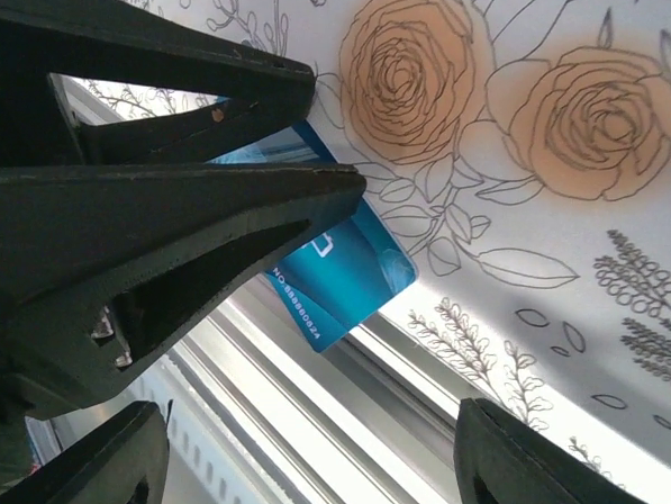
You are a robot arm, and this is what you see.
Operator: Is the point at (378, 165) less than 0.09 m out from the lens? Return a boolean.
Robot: false
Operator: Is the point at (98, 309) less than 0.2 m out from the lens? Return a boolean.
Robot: true
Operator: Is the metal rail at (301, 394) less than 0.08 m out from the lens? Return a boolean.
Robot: false
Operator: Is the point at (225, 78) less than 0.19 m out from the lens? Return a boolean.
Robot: true
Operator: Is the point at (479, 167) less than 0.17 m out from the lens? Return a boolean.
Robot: true
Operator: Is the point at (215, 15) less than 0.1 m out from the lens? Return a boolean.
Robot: false
